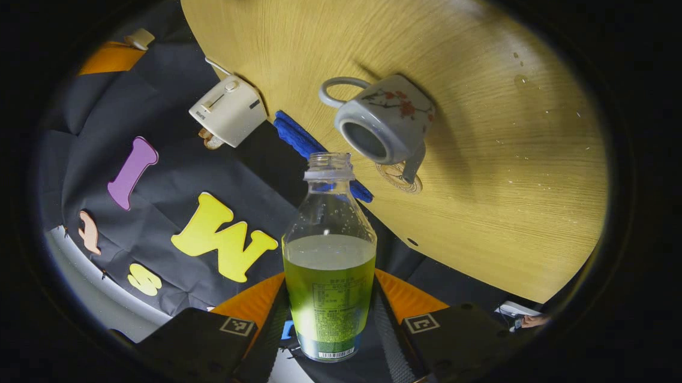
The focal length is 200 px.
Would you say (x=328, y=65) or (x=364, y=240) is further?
(x=328, y=65)

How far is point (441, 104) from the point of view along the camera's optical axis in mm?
124

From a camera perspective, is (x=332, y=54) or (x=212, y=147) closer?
(x=332, y=54)

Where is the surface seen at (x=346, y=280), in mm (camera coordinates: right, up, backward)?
(4, -52, -88)

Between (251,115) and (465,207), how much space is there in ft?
1.61

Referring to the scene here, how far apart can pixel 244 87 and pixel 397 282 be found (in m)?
0.47

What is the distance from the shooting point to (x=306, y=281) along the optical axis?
0.288 ft

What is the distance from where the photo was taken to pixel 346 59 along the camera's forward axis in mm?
141

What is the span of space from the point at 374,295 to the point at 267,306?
0.214 feet

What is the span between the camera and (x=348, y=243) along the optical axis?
92mm

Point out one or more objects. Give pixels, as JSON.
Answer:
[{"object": "clear bottle", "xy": [330, 262]}, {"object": "round coaster", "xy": [396, 180]}, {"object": "white teapot", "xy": [384, 121]}]

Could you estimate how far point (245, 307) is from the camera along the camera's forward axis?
72 millimetres

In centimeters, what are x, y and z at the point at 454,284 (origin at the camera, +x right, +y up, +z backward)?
(54.7, -48.8, -67.5)

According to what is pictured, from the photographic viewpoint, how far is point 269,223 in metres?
0.60

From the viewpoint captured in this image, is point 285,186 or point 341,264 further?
point 285,186

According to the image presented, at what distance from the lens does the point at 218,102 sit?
12.14 inches

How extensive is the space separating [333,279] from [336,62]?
0.694 ft

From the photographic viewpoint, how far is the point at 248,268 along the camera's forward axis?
597mm
